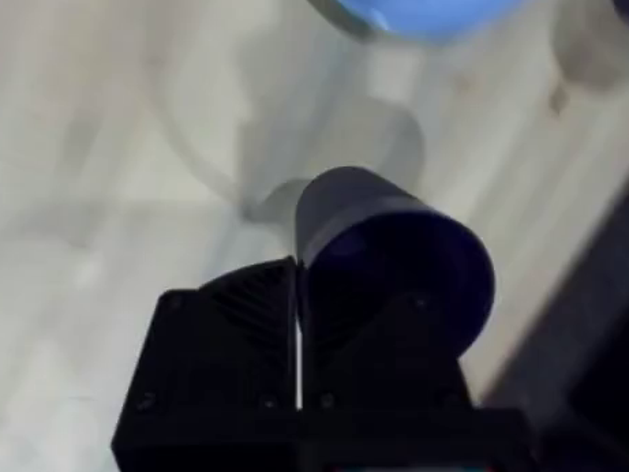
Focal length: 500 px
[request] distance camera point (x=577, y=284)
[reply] 135.8 centimeters.
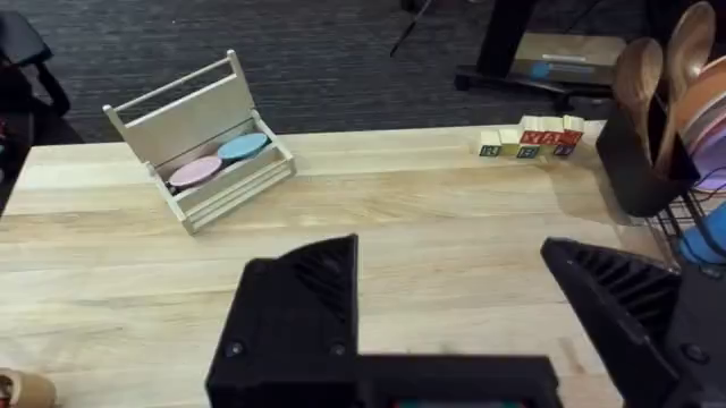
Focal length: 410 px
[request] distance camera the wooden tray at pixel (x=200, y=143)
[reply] 63.8 centimeters.
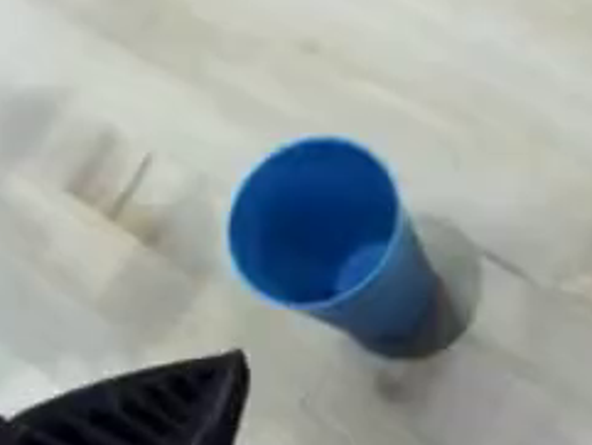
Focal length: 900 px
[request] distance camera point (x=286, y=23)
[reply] 54.8 centimeters.
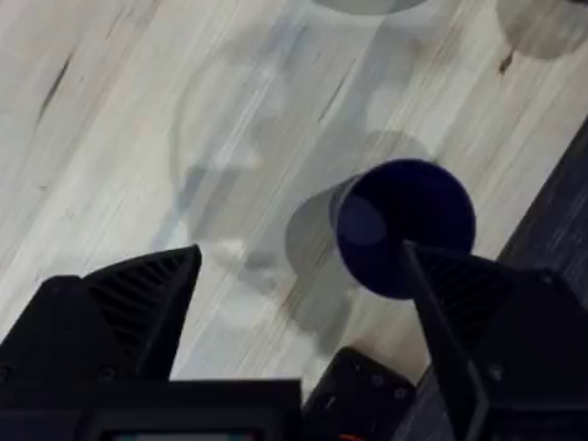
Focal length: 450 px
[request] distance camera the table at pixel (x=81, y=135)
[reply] 31.8 centimeters.
